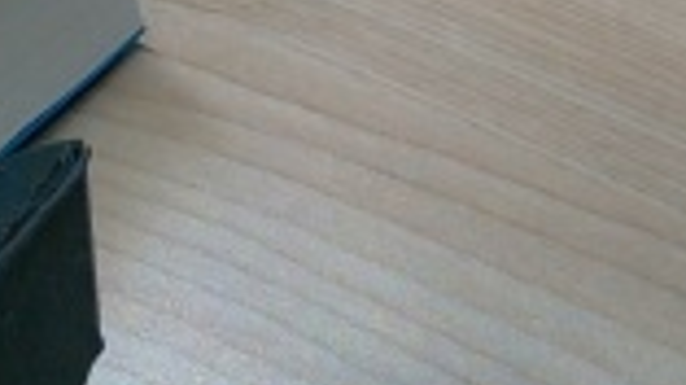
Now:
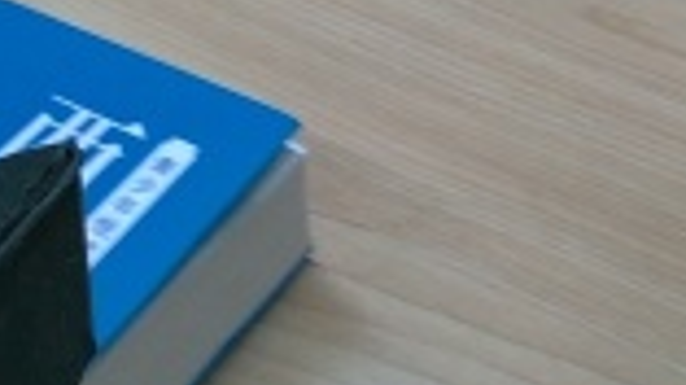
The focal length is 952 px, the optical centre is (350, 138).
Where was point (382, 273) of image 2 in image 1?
[226, 60]
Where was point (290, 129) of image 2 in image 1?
out of view
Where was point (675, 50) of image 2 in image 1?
out of view
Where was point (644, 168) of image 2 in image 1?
out of view
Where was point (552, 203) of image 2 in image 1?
out of view
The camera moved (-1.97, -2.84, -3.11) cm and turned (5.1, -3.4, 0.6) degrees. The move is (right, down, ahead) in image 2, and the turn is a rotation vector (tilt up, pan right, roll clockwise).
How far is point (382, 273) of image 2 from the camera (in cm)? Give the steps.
In image 1: (226, 60)
Lens distortion: small
Without the rotation = (226, 60) rotated by (-5.1, 3.4, -0.6) degrees = (283, 146)
Shift in y = 146 - 273 = -127 px
Pixels from centre = 146 - 138 = 8 px
Depth = (focal length · move down - pixels from centre · move ahead) / shift = (952 · (-2.84) - 8 · (-3.11)) / (-127) = (-2703.68 - (-24.88)) / (-127) = -2678.8 / (-127) = 21.1 cm
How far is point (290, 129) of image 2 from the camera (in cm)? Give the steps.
In image 1: out of view, so can't triangulate
Depth by eye ≈ 18.0 cm
